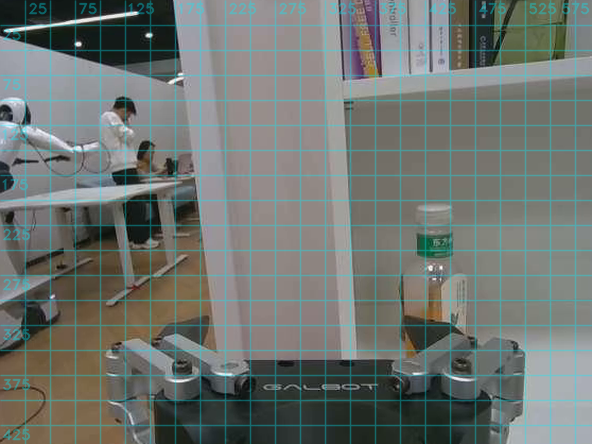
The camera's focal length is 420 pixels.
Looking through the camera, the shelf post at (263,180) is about 71.5 cm away.
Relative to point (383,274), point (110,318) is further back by 191.7 cm.
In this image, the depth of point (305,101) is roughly 67.7 cm.
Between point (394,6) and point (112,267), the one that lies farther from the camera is point (112,267).
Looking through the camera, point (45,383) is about 193.0 cm away.
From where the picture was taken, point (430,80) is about 41.6 cm away.
